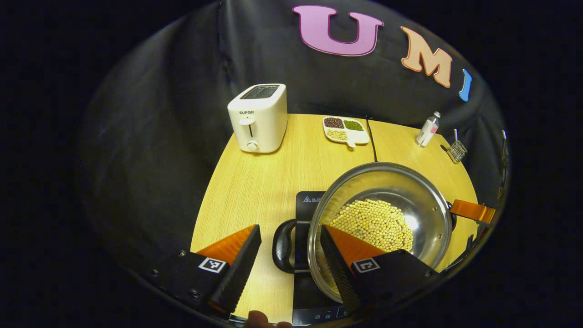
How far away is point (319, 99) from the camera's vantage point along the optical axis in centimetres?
54.3

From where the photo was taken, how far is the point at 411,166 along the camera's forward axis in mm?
372

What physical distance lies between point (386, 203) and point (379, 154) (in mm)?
248

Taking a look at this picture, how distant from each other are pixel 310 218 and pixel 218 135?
44.9cm

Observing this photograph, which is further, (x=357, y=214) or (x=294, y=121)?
(x=294, y=121)

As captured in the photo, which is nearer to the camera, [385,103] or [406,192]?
[406,192]

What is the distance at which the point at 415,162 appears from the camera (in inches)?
15.06

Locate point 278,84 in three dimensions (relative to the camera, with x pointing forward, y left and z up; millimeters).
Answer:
(384, 39, 285)

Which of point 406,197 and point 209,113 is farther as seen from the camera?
point 209,113

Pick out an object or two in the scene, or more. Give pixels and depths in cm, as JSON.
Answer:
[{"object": "induction cooktop", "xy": [306, 202], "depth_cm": 25.5}]

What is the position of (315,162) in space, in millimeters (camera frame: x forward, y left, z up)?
(378, -63, 11)

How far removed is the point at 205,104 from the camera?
1.224ft

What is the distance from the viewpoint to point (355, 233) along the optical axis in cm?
19.2

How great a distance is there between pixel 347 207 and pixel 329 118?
41.1cm

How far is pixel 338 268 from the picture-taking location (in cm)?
7.7

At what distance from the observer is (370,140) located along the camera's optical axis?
17.87 inches

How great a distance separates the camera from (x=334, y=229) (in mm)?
133

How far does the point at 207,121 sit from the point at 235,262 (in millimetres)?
470
